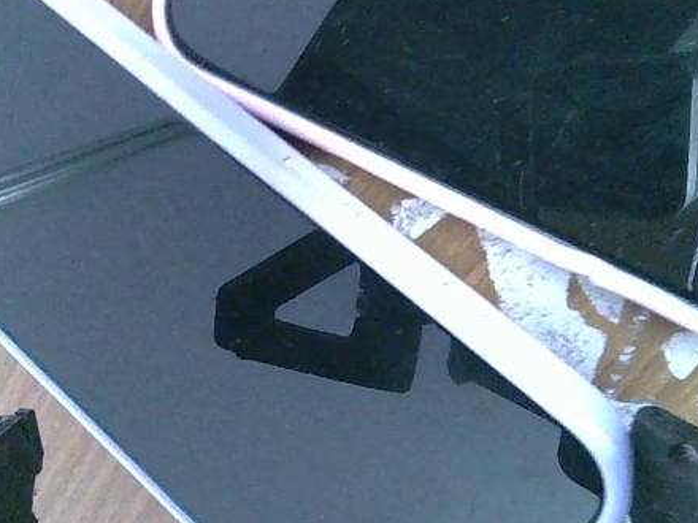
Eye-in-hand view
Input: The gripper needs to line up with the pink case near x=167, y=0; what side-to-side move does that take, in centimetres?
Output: 2.7 centimetres left
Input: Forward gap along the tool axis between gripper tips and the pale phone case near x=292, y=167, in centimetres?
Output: 1.9 centimetres
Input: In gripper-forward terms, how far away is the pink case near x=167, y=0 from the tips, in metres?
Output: 0.043 metres
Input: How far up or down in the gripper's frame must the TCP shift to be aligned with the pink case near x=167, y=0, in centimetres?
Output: 6.1 centimetres up
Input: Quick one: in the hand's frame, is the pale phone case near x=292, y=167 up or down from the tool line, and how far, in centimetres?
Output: 3.9 centimetres up
